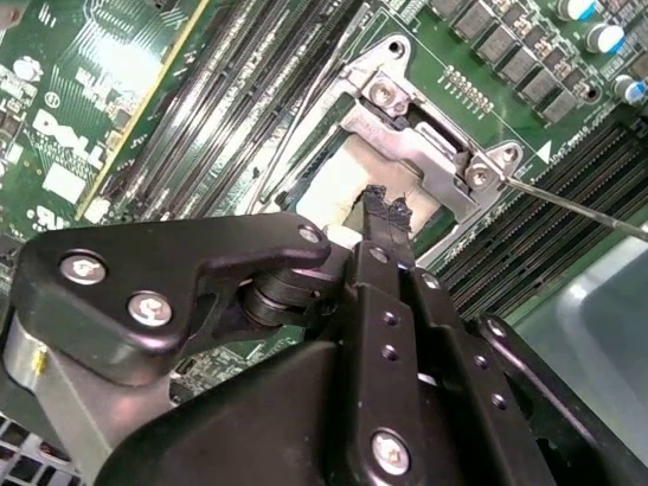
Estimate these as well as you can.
How far into the scene is the spot at pixel column 399, row 455, counting from the camera?
6.2 centimeters.
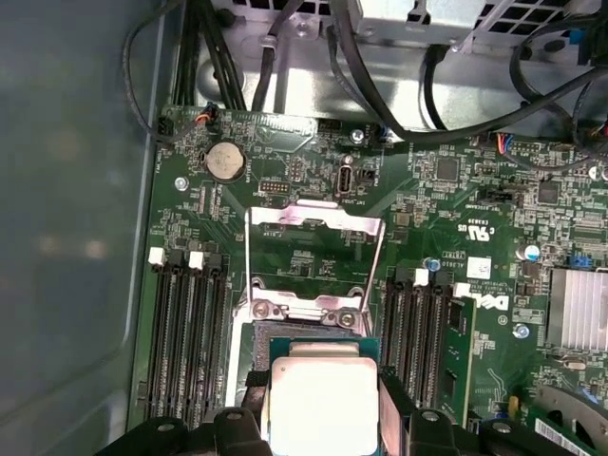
How far into the scene is the spot at pixel column 111, row 161, counting from the camera?
16.9 centimeters.
